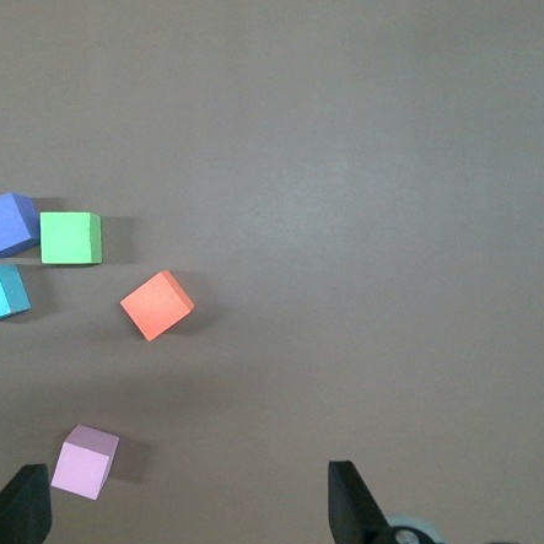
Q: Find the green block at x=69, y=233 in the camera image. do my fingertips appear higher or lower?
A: The fingertips are lower in the camera image.
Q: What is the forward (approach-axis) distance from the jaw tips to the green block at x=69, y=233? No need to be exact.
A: About 41cm along the axis.
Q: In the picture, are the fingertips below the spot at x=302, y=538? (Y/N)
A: N.
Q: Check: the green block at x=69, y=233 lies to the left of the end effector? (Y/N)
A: Y
